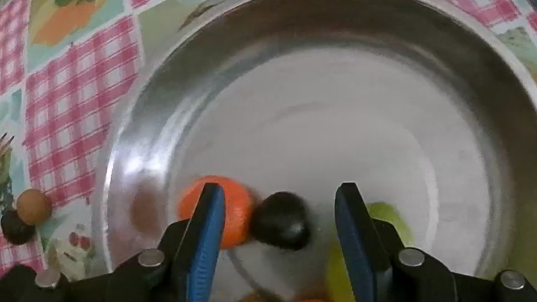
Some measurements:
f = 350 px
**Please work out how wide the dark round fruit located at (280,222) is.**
2.7 centimeters

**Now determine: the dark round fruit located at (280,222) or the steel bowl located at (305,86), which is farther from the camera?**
The steel bowl

